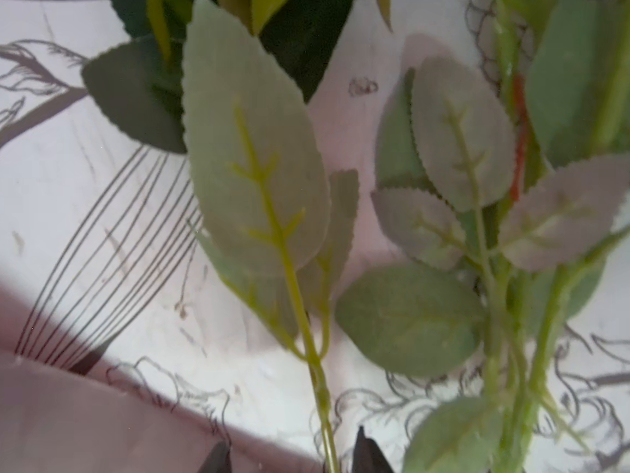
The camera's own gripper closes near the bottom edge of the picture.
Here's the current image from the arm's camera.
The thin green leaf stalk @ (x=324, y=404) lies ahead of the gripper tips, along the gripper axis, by 2.0 cm.
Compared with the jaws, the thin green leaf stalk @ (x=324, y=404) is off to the right.
